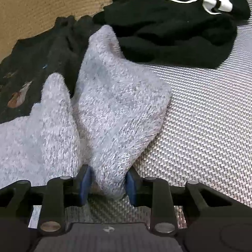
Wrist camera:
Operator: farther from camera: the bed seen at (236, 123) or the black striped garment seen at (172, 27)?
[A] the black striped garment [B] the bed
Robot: [A] the black striped garment
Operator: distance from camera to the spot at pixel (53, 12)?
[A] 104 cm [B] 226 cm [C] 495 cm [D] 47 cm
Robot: [D] 47 cm
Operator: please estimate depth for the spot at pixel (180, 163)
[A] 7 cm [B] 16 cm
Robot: [B] 16 cm
